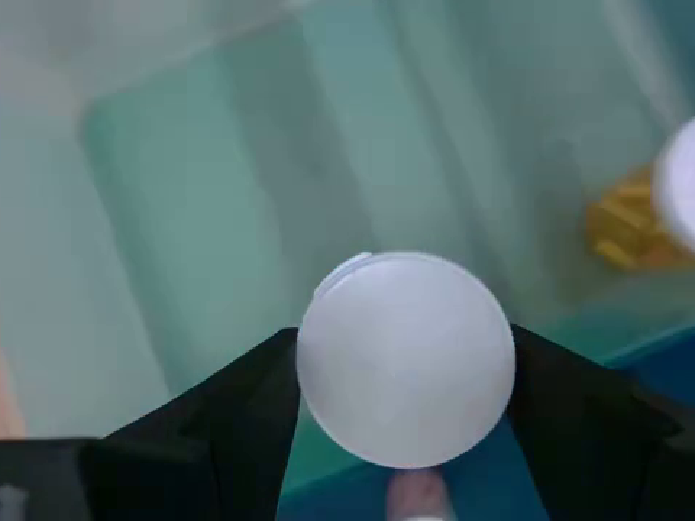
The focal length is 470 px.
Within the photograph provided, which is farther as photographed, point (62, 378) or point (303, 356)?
point (62, 378)

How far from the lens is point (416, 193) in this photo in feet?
0.649

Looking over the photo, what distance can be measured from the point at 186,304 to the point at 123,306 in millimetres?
29

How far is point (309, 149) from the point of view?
0.671ft

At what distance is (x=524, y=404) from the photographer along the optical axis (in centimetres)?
9.0

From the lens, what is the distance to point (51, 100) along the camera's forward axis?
22.1 centimetres

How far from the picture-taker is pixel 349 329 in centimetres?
9.4

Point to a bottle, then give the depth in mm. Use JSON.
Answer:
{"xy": [407, 355], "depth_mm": 93}

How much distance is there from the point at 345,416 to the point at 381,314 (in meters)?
0.022

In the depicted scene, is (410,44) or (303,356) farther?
(410,44)

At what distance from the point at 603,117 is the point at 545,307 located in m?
0.083

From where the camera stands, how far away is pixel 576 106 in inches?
7.67

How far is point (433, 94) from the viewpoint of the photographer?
0.661ft

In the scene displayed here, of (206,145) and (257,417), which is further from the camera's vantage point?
(206,145)

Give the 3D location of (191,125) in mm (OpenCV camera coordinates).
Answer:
(-70, -61, 211)

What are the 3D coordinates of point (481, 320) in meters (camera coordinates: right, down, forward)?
(0.026, 0.012, 0.092)

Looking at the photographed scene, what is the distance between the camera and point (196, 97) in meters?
0.212

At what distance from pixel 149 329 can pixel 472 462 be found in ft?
0.478
